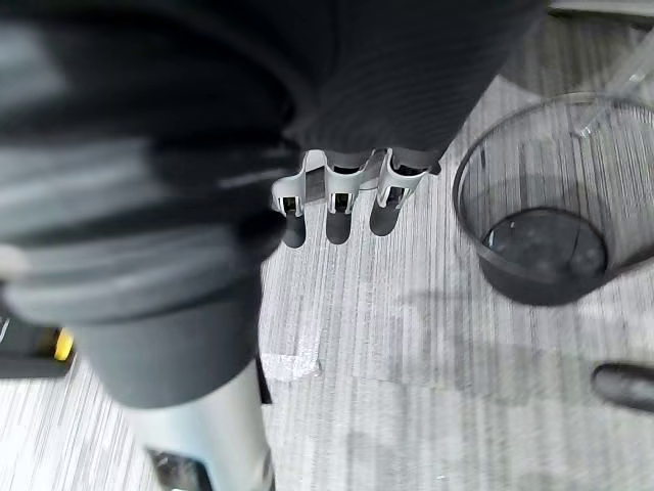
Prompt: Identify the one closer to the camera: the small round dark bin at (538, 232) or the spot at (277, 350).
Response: the small round dark bin at (538, 232)

